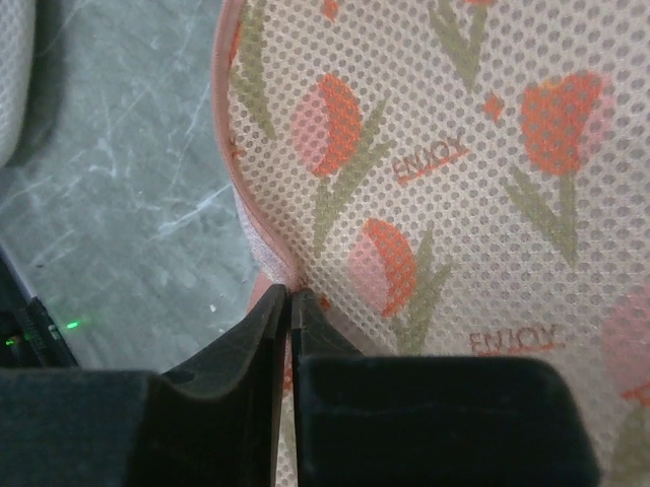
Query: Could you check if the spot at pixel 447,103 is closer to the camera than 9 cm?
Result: No.
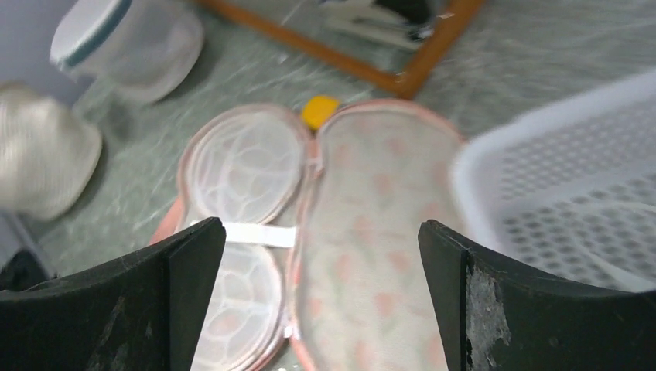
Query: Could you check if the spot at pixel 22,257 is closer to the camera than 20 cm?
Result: No.
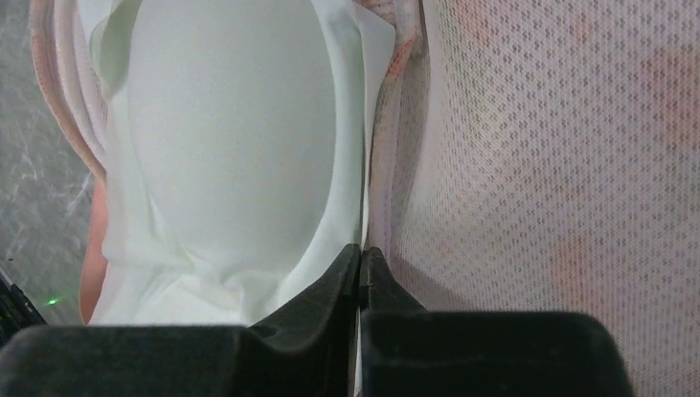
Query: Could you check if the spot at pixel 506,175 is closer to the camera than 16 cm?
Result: Yes.
